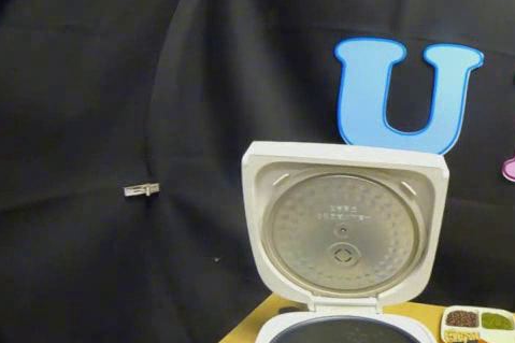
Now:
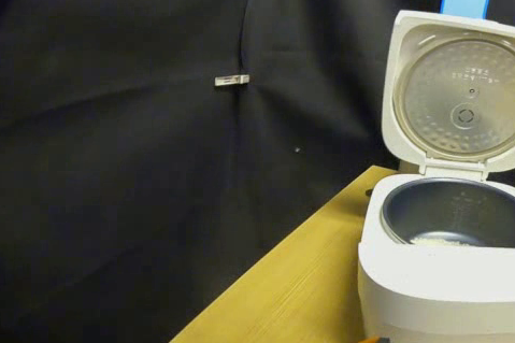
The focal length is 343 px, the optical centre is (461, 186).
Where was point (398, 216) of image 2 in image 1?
out of view
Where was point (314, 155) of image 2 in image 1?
[235, 263]
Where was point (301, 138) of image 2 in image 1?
[216, 247]
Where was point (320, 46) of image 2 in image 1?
[223, 151]
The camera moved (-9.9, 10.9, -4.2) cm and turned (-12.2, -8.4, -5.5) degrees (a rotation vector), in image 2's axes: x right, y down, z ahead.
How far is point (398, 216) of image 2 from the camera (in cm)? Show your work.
Same point in image 1: out of view, so can't triangulate
Depth by eye ≈ 45.6 cm
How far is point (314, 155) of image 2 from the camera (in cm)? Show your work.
Same point in image 1: (235, 263)
Lens distortion: too large to triangulate
Depth by eye ≈ 90.9 cm
